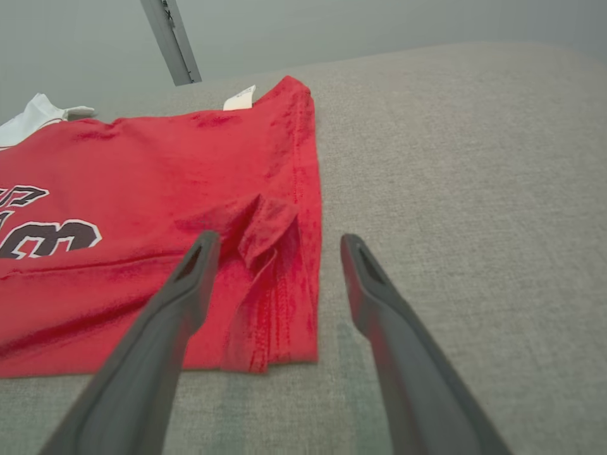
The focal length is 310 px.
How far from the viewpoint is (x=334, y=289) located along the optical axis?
0.156 meters

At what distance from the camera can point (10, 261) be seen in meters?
0.180

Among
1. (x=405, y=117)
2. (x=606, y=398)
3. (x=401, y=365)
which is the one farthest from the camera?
(x=405, y=117)

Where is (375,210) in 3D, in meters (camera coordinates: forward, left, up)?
(0.185, -0.042, 0.010)

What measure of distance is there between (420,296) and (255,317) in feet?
0.259

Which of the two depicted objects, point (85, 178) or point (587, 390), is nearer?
point (587, 390)

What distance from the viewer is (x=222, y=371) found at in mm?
137

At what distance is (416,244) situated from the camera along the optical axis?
6.66 inches

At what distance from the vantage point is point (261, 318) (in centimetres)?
14.5

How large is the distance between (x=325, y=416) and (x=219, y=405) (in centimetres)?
4.5

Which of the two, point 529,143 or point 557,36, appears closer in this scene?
point 529,143

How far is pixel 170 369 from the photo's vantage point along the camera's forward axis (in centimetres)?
6.5

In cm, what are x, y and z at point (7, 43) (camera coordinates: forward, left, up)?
(57.6, 61.8, 38.7)

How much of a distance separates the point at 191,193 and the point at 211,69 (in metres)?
0.554

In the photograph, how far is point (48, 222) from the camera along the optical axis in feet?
0.664

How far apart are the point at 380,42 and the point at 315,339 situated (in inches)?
25.72

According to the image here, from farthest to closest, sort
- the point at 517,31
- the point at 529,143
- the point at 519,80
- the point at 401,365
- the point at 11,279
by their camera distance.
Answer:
the point at 517,31, the point at 519,80, the point at 529,143, the point at 11,279, the point at 401,365

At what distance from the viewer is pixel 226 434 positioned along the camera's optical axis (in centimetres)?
12.3

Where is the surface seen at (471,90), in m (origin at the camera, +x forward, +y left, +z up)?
(0.271, -0.144, 0.118)

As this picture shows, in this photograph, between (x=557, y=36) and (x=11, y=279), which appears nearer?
(x=11, y=279)

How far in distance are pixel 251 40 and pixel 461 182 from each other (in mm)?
575

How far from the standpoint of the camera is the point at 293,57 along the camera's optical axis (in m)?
0.635

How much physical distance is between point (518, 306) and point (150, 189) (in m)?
0.227
